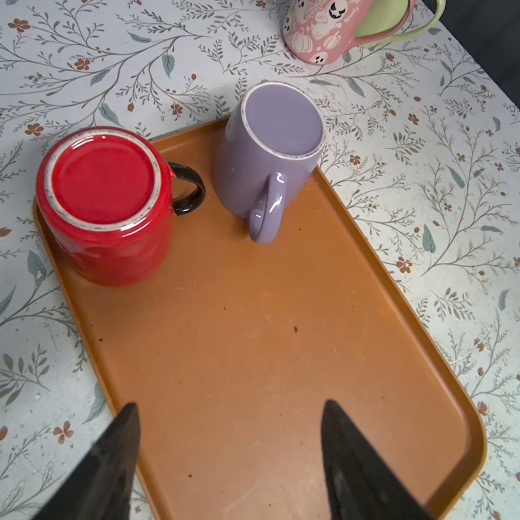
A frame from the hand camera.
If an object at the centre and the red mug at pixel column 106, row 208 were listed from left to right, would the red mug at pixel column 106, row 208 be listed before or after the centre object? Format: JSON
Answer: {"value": "before"}
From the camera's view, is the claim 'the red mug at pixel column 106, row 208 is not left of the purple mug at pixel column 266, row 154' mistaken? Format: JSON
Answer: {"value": "yes"}
